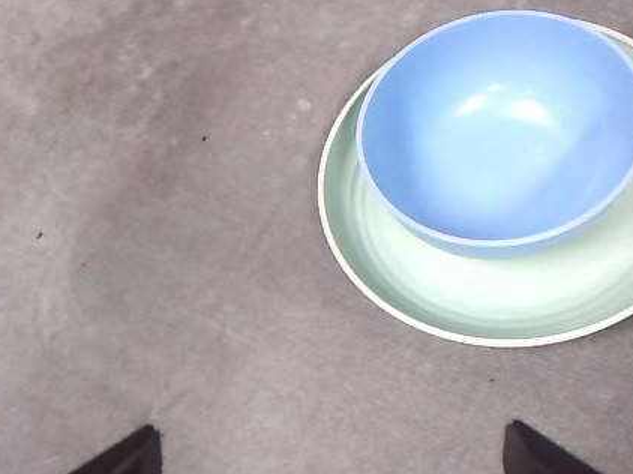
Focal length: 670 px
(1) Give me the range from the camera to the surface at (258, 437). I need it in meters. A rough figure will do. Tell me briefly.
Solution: From the viewpoint of this photo, the surface at (258, 437) is 0.34 m away.
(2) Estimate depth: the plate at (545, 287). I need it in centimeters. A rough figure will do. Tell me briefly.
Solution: The plate at (545, 287) sits 34 cm from the camera.
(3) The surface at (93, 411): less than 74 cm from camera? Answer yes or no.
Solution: yes
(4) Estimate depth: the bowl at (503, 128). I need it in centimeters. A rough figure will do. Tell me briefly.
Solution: Measured from the camera, the bowl at (503, 128) is 39 cm away.
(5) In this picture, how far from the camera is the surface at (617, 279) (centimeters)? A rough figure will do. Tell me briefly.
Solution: Along the camera's viewing axis, the surface at (617, 279) is 33 cm out.
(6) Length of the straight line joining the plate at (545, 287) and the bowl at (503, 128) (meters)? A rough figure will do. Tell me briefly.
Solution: As the crow flies, the plate at (545, 287) to the bowl at (503, 128) is 0.10 m.
